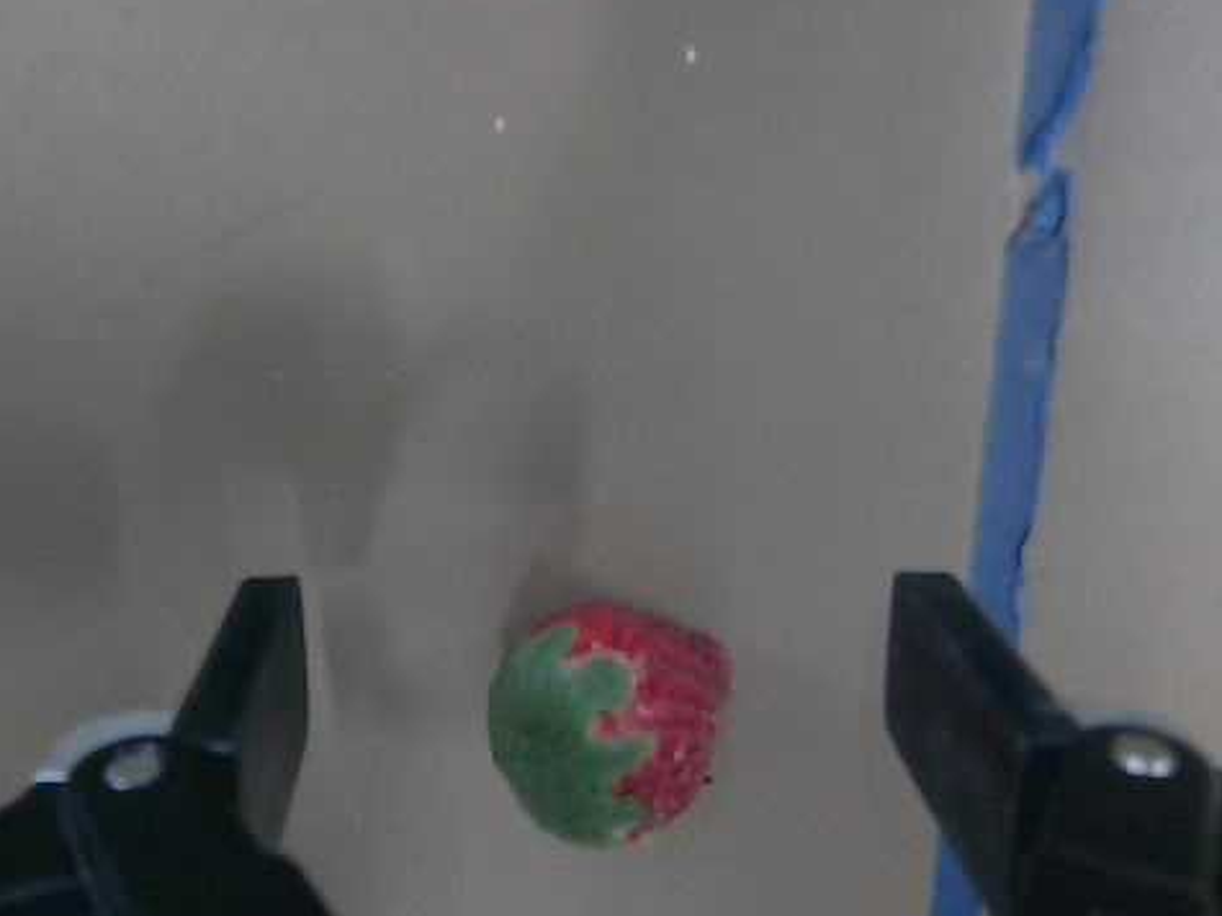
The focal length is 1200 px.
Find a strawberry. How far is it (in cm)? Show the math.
Pixel: (605, 698)
Endpoints: (576, 842), (627, 608)
Span in pixels = √((627 - 576)² + (842 - 608)²) = 239 px
True span ≈ 3.1 cm
Distance from the camera = focal length · true span / span in pixels = 1200 · 3.1 / 239 = 15.6 cm
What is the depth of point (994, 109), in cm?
15.8
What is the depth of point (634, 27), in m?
0.147
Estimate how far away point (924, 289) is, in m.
0.166
